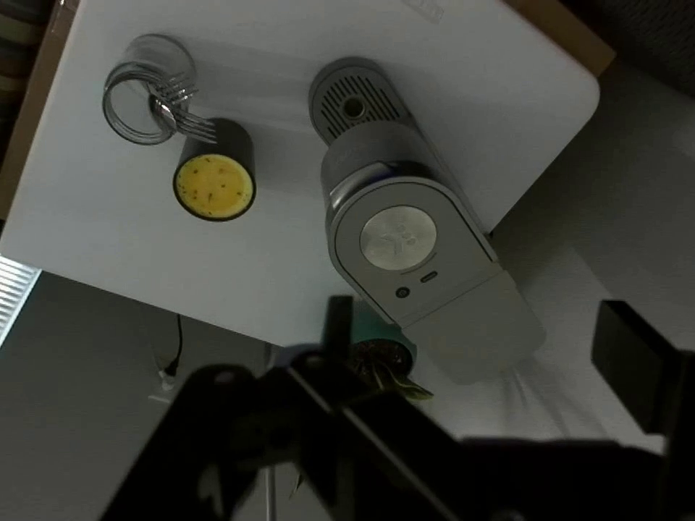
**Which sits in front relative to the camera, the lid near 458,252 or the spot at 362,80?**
The lid near 458,252

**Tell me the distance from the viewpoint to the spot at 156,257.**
80.3 centimeters

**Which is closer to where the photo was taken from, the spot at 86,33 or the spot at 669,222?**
The spot at 86,33

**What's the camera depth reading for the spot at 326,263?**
85.4 centimeters

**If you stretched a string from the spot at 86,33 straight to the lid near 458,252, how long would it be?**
46.3 centimeters

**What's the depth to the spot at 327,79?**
62.9 centimeters

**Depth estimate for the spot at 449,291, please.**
48.7 centimeters

